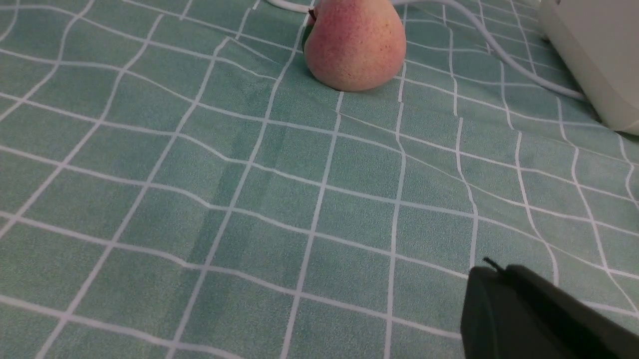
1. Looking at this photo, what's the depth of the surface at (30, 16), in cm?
About 31.1 cm
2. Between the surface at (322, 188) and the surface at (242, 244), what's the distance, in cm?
About 6.3 cm
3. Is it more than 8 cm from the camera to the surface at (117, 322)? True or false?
True
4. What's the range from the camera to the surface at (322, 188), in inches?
About 10.6 in
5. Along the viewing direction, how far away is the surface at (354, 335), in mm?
About 214 mm
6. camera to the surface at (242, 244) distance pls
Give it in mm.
About 233 mm
